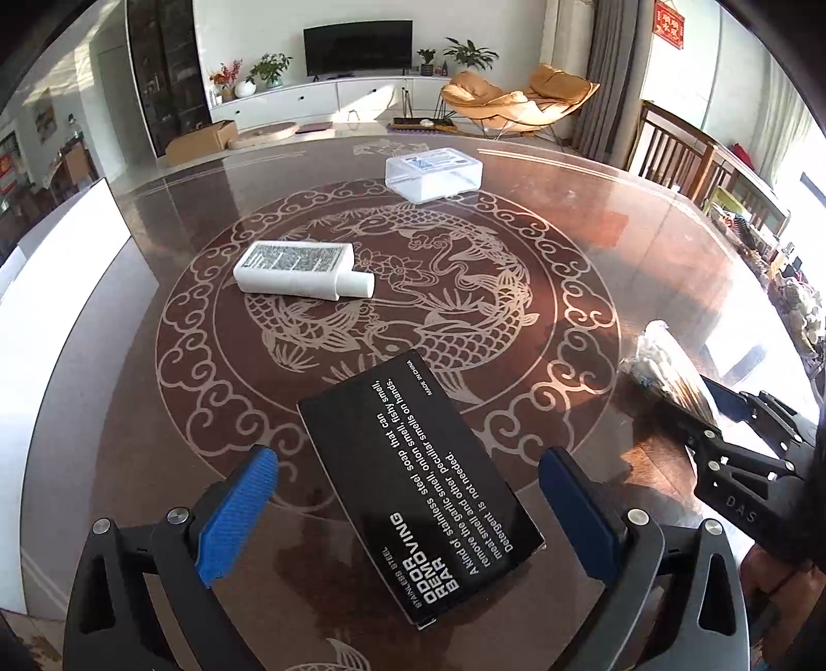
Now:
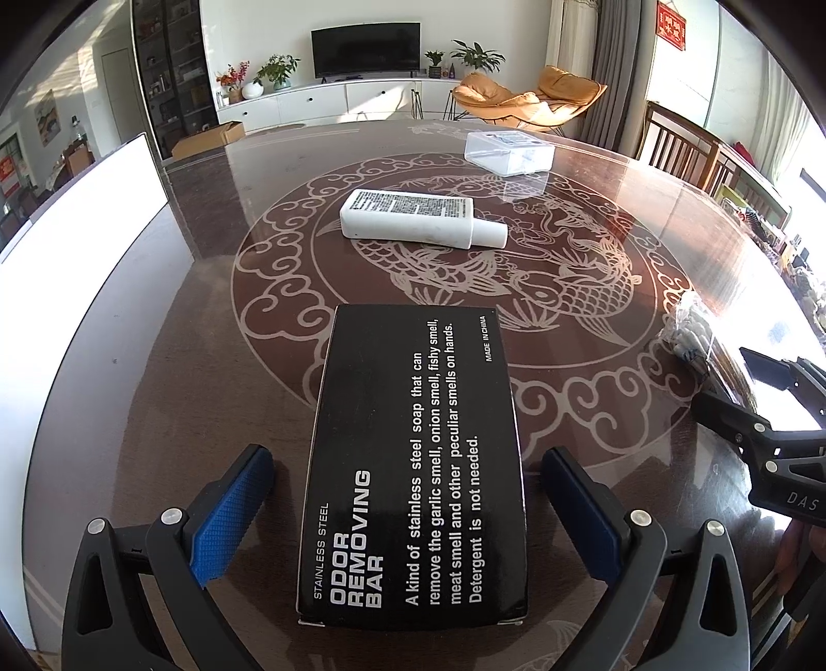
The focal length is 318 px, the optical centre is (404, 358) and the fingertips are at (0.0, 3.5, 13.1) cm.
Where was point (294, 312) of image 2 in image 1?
[190, 365]
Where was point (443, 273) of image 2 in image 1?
[305, 328]
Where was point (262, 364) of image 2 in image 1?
[166, 409]
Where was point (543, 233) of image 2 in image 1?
[428, 272]
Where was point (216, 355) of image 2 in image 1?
[141, 398]
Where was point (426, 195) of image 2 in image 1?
[315, 243]
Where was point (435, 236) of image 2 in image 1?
[306, 291]
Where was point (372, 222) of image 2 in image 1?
[256, 279]
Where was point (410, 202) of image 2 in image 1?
[294, 255]
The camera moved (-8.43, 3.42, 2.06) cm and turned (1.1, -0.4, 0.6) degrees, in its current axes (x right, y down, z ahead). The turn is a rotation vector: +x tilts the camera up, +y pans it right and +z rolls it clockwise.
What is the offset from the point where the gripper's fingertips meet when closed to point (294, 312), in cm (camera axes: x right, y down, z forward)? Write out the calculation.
In image 1: (190, 365)
Lens distortion: too large to triangulate
Depth ≈ 15.9 cm
Right of the camera ≈ -5.8 cm
Down from the camera ≈ -2.4 cm
From the fingertips = (right, down, depth) − fingertips = (-5.8, -2.4, 15.9) − (0.0, 3.5, 13.1) = (-5.8, -5.9, 2.8) cm
Is that point where the fingertips would close? no
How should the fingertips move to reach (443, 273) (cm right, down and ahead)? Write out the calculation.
In image 1: (305, 328)
Lens distortion: small
With the camera's turn undone = (305, 328) rotated by (-1.1, 0.4, -0.6) degrees = (307, 335)
Shift in x = 307 − 443 = -136 px
Pixels from centre = 307 − 404 = -97 px
Depth = (focal length × move right − pixels from centre × move ahead) / shift = (318 × (-8.43) − (-97) × 2.06) / (-136) = (-2680.74 − (-199.82)) / (-136) = -2480.92 / (-136) = 18.2 cm
Right of the camera ≈ 2.3 cm
Down from the camera ≈ -5.0 cm
From the fingertips = (right, down, depth) − fingertips = (2.3, -5.0, 18.2) − (0.0, 3.5, 13.1) = (2.3, -8.5, 5.1) cm
Is that point where the fingertips would close? no
